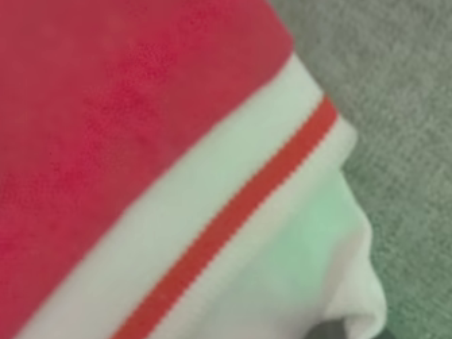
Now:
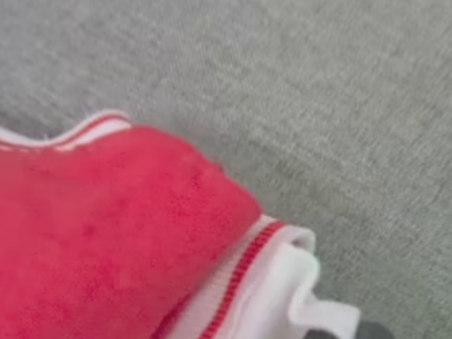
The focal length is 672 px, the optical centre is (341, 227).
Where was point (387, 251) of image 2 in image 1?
out of view
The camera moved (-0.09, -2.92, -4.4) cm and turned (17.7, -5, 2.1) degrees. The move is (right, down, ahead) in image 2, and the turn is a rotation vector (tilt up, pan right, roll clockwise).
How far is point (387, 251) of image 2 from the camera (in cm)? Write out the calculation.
Match in image 1: out of view, so can't triangulate
Depth: about 16.7 cm
